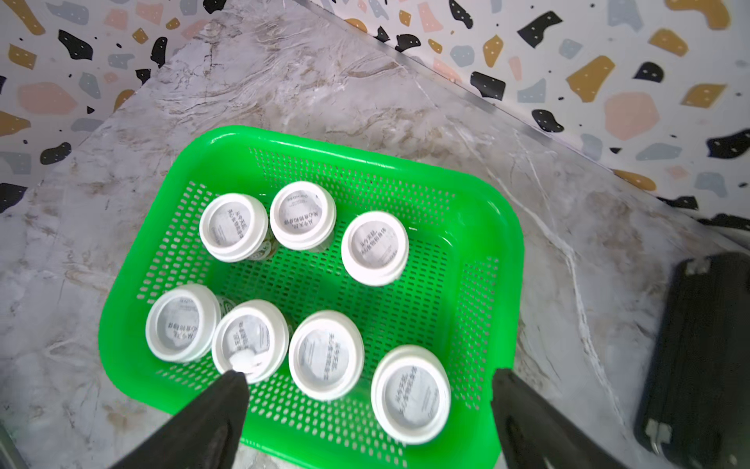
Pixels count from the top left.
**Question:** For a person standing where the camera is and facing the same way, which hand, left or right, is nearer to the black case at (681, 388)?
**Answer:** right

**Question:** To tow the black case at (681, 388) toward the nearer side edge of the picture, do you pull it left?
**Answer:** no

